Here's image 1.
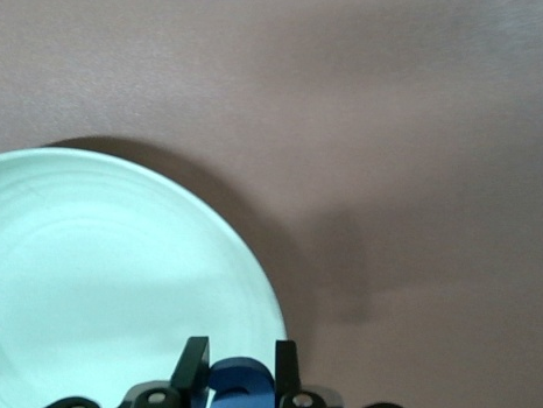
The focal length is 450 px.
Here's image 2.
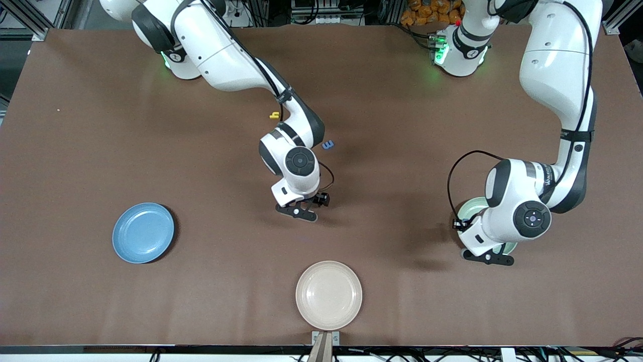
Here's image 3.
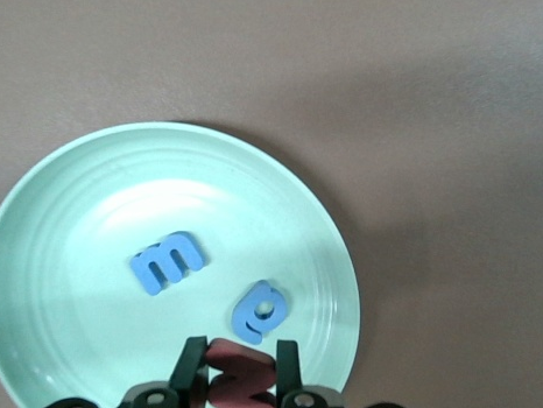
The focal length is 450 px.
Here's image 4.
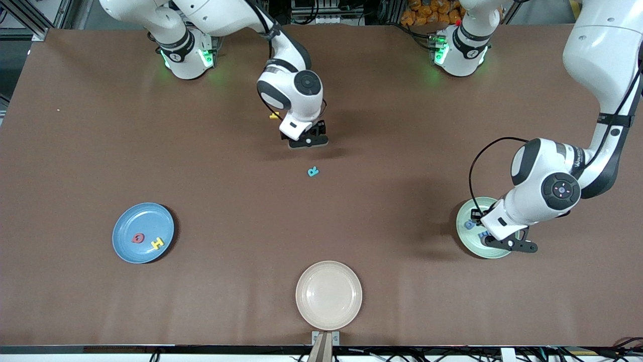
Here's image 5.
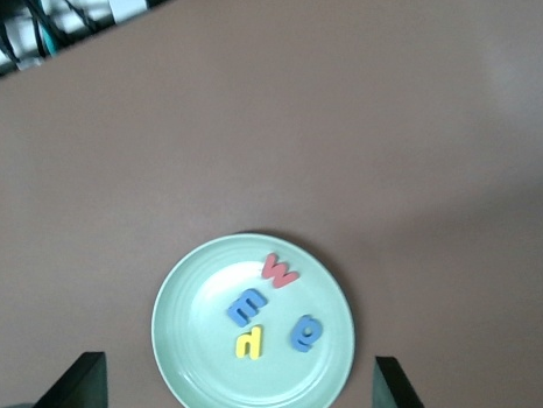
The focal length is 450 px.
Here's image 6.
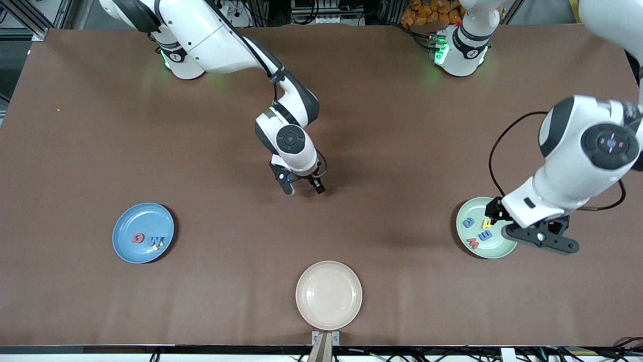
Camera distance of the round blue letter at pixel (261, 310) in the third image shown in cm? 25.2 cm.
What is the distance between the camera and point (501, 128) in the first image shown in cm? 20.5 cm.
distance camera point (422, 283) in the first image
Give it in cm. 22.7 cm.
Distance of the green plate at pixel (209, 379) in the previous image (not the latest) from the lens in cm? 46.4 cm.
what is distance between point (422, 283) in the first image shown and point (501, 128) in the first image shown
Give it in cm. 8.3 cm.
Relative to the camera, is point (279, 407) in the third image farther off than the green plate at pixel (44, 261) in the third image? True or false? False.
